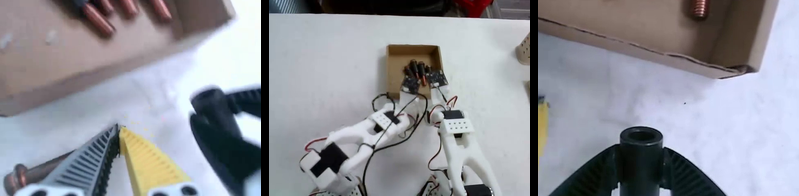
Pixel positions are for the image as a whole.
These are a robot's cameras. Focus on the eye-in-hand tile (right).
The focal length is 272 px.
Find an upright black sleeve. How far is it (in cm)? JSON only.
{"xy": [641, 175], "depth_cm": 12.4}
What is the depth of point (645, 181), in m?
0.125
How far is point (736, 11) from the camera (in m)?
0.139
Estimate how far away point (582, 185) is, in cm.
10.5
